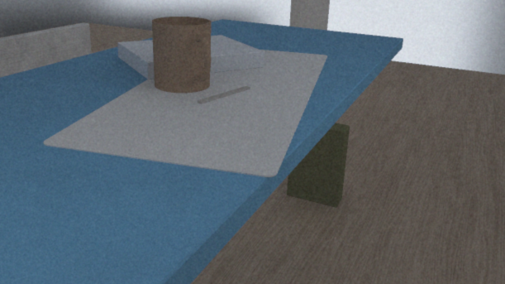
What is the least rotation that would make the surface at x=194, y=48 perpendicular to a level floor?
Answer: 1°
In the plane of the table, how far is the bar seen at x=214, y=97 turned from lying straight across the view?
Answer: 50°
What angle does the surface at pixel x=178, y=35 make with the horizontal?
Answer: 90°
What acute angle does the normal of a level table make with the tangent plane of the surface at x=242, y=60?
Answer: 0°
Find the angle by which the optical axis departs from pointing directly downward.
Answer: 67°
